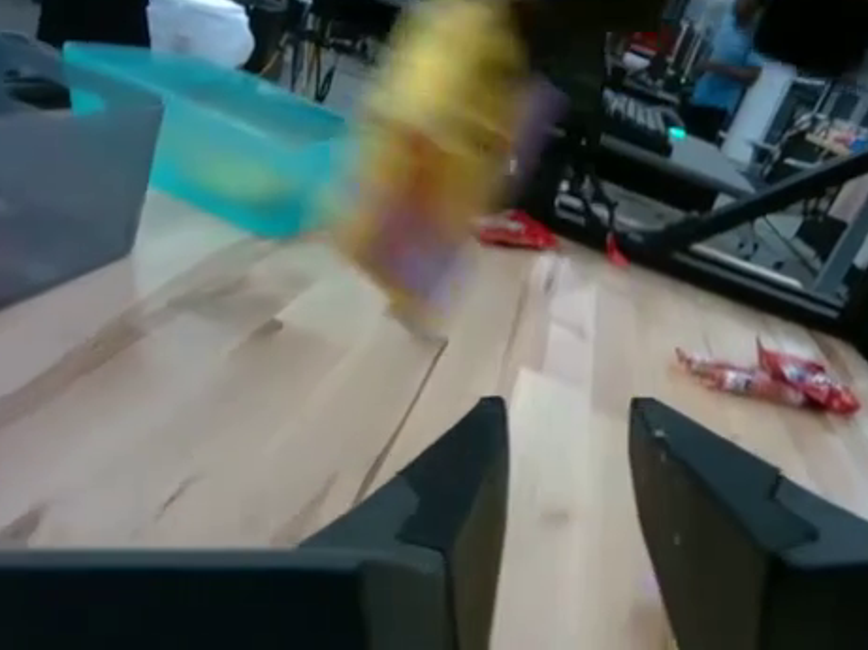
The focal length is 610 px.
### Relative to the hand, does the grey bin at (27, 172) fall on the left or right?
left

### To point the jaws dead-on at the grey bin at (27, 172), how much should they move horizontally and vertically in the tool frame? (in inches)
left by 8.0 / up by 1.1

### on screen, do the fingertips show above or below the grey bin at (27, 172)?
below

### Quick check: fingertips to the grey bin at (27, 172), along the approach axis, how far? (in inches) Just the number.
5.7

